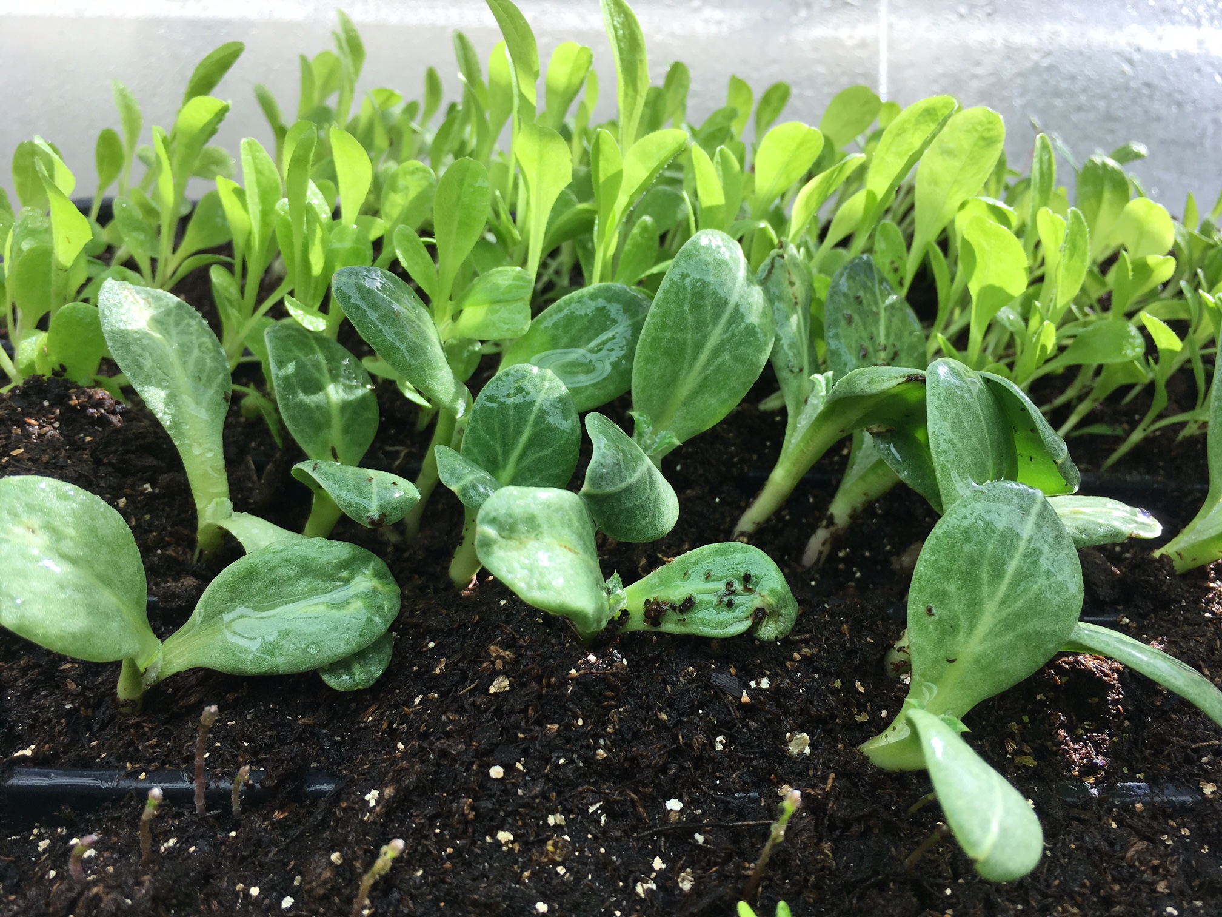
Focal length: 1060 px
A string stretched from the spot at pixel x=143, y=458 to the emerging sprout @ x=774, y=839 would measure 12.5 cm.
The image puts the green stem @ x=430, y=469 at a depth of 17.8 cm.
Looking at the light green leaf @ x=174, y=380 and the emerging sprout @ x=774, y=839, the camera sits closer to the emerging sprout.
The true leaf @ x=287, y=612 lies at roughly 14.7 cm from the camera.
